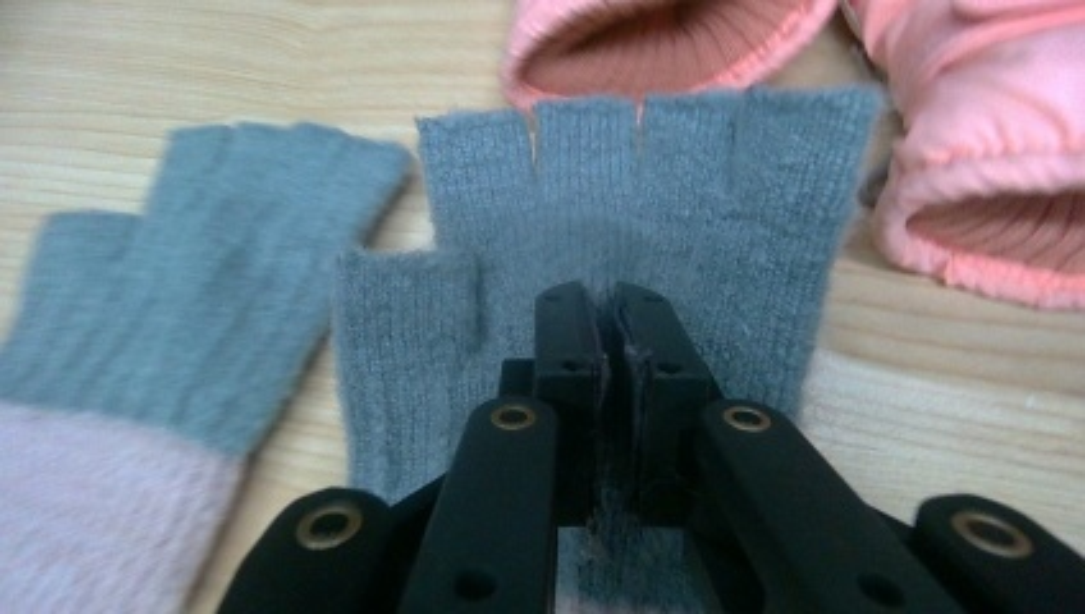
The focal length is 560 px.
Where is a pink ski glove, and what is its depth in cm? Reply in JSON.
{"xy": [628, 47], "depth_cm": 16.1}
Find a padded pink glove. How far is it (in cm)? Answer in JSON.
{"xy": [981, 57], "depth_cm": 12.1}
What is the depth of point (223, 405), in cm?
13.9
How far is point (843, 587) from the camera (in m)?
0.04
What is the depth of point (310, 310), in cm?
15.4
